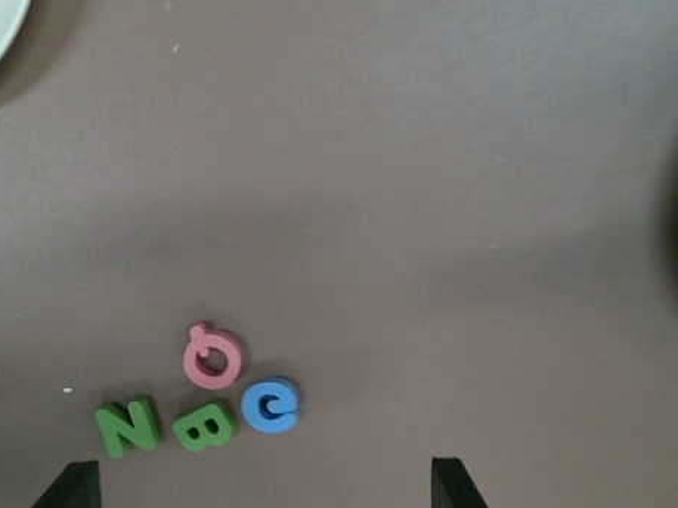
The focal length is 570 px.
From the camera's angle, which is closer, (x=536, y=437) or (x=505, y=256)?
(x=505, y=256)

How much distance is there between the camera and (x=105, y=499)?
33.7 centimetres

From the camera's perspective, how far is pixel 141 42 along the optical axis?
0.937 feet

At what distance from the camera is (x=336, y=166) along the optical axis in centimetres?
29.9

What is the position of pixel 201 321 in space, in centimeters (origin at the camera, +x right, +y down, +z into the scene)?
(-7.7, 3.8, 31.5)

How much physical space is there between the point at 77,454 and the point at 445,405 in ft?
0.720

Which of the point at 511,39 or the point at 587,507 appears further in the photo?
the point at 587,507

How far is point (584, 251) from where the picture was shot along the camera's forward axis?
308 millimetres

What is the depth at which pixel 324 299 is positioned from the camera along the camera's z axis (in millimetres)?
313

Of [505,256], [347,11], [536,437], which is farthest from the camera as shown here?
[536,437]

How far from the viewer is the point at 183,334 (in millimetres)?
317

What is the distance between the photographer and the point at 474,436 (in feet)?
1.079

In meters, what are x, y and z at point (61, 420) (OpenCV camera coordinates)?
(-0.165, 0.099, 0.326)

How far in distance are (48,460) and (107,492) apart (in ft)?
0.133

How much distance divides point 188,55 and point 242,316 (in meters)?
0.141

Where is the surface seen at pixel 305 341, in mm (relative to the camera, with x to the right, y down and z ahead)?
(-19, 49, 318)

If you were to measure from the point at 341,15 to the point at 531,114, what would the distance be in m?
0.107

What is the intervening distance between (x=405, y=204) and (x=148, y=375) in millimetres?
174

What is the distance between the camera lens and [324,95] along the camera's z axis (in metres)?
0.292

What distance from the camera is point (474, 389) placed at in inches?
12.74

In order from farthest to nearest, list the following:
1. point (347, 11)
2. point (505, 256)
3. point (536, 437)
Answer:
1. point (536, 437)
2. point (505, 256)
3. point (347, 11)

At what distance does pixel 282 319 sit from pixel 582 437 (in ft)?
0.600

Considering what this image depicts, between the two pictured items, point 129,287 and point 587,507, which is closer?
point 129,287
